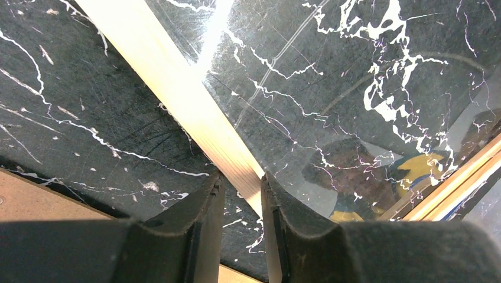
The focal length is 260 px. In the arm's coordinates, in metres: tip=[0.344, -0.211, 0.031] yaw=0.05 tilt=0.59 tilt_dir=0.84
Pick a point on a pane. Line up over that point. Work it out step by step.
Pane: pixel (352, 84)
Going straight down, the gripper lands at: (238, 170)
Gap right in the picture ≈ 0.088 m
Gap up in the picture ≈ 0.042 m
Picture right, in the arm's axes = (cos(yaw), sin(yaw)) = (cos(0.05), sin(0.05)) = (0.999, 0.050)
Picture up, in the arm's axes = (-sin(yaw), cos(yaw)) = (-0.050, 0.999)
Move = gap right × picture right + gap up × picture up = 0.088 × (0.999, 0.050) + 0.042 × (-0.050, 0.999) = (0.086, 0.046) m
Target = tip + move = (0.344, -0.211) + (0.086, 0.046) = (0.430, -0.165) m
Length of the move = √(0.086² + 0.046²) = 0.098 m
Already lined up (within 0.02 m)? 0.098 ≥ 0.02, so no
